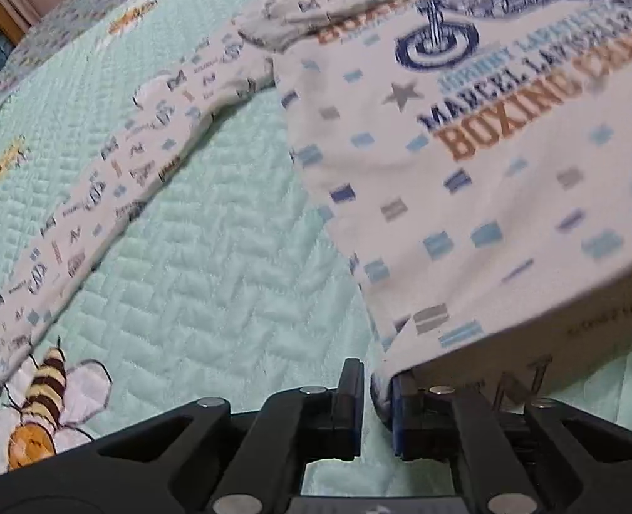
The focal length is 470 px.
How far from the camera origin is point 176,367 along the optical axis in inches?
9.13

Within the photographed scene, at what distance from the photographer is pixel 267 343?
21.7 centimetres

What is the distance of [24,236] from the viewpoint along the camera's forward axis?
396mm

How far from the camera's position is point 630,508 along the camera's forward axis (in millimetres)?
47

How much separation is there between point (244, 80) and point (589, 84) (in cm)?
23.7

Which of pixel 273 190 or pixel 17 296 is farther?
pixel 17 296

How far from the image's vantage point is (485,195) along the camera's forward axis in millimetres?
208

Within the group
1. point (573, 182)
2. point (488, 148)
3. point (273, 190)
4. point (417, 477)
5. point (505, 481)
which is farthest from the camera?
point (273, 190)

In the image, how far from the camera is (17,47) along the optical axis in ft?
3.804

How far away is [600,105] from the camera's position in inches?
8.09

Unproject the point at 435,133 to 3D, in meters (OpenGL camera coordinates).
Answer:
(0.062, 0.066, -0.238)

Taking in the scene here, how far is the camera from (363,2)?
33.8 centimetres

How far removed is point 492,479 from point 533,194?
0.546ft

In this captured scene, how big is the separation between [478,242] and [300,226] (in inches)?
3.67

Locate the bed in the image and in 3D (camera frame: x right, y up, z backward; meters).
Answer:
(221, 259), at (-0.053, -0.002, -0.257)

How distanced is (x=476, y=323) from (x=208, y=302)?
0.141 metres

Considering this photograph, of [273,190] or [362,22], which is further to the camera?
[362,22]

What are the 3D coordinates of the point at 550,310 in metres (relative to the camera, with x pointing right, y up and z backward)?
(0.086, -0.020, -0.157)

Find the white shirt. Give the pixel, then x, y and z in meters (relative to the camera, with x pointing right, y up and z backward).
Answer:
(528, 128), at (0.108, 0.067, -0.218)
